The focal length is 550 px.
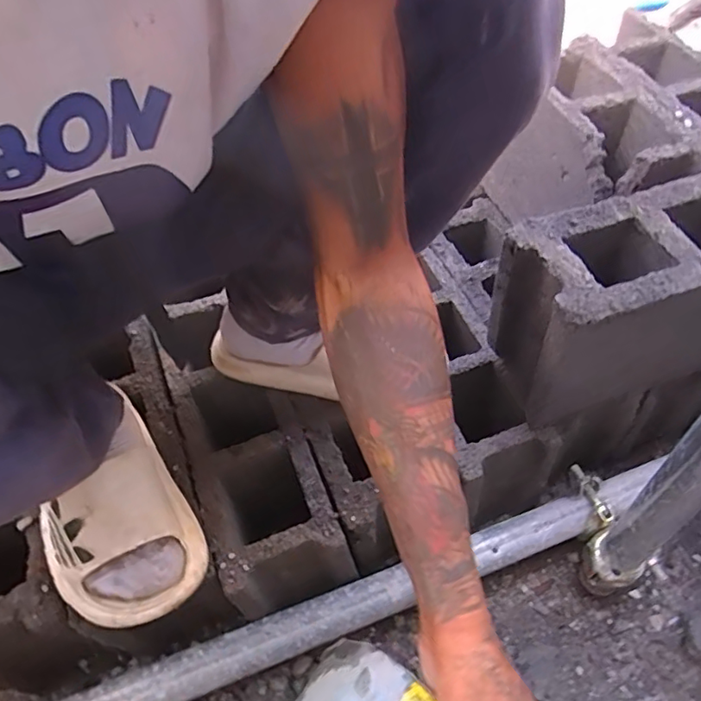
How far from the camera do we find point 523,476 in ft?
1.982

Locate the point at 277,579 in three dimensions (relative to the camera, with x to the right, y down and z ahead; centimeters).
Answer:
(-7.3, 23.9, 56.1)

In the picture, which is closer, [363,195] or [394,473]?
[363,195]

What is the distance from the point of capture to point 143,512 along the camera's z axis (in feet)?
1.642

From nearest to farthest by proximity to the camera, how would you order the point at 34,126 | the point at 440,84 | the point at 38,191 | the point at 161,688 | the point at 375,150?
the point at 34,126
the point at 38,191
the point at 375,150
the point at 440,84
the point at 161,688

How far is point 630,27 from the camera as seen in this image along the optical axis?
30.54 inches

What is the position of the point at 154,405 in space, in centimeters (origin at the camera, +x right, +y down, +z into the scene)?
(-21.6, 6.6, 65.4)

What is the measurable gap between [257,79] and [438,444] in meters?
0.224

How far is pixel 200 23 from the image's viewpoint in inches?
10.05

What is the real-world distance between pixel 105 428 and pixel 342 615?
29.7 cm

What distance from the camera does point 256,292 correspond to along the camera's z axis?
52.9 centimetres

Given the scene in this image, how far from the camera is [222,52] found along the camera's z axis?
268mm

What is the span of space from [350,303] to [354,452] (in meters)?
0.273

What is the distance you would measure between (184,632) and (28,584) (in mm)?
191

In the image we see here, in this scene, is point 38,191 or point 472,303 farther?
point 472,303

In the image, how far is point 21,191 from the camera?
0.266 metres

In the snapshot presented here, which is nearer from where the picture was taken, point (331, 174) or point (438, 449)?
point (331, 174)

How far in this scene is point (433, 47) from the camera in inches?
13.12

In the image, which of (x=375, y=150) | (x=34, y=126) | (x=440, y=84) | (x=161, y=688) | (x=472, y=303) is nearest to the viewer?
(x=34, y=126)

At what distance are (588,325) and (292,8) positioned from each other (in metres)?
0.305

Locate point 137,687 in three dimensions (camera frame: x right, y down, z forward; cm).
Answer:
(-20.4, 32.9, 53.5)

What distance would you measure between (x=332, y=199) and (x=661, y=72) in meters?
0.652

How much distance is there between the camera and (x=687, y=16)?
5.631 feet
